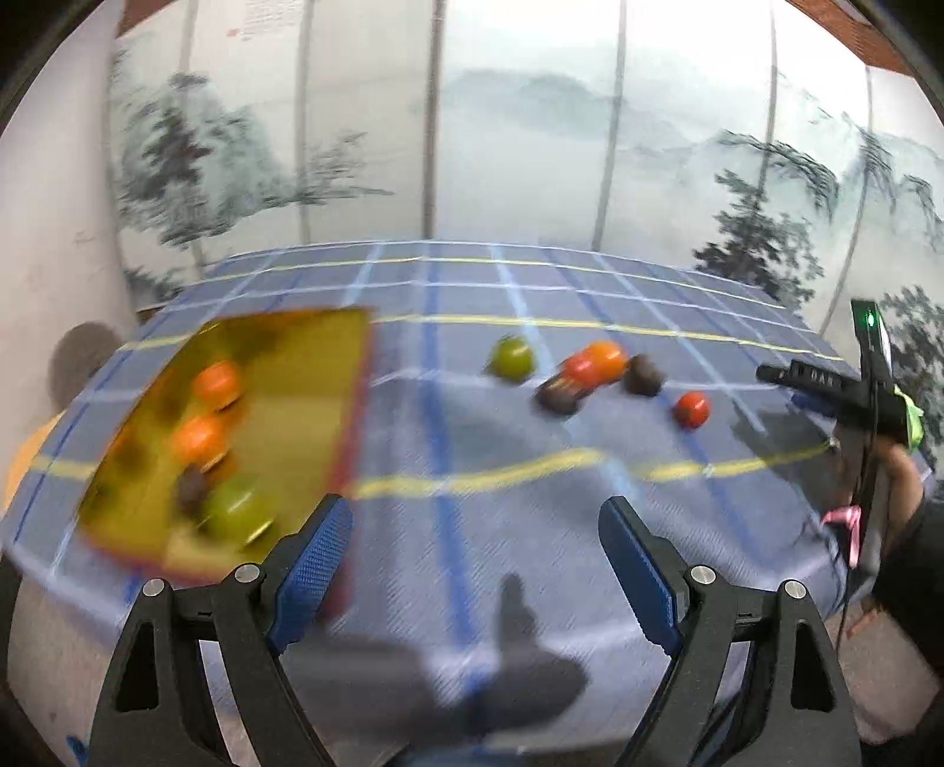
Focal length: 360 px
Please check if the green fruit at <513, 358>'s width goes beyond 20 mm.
Yes.
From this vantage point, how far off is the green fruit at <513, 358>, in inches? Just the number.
11.6
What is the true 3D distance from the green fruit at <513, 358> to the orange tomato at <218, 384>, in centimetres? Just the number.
24.5
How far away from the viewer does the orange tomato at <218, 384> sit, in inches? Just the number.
9.5
